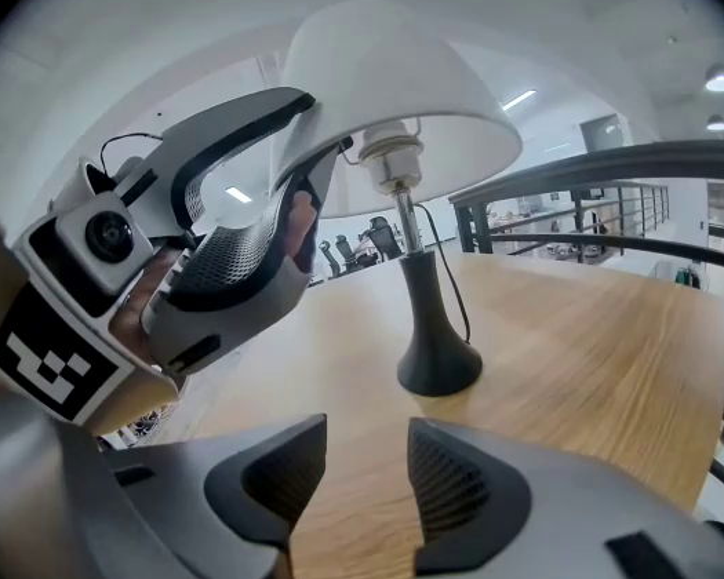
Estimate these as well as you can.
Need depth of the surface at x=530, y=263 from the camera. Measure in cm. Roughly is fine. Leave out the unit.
47
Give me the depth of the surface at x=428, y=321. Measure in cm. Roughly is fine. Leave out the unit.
20
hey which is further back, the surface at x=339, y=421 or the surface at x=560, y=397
surface at x=339, y=421
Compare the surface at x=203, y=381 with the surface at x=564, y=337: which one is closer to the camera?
surface at x=564, y=337
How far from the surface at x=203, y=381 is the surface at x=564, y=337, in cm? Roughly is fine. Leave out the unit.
325
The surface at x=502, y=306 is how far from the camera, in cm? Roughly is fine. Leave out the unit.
30
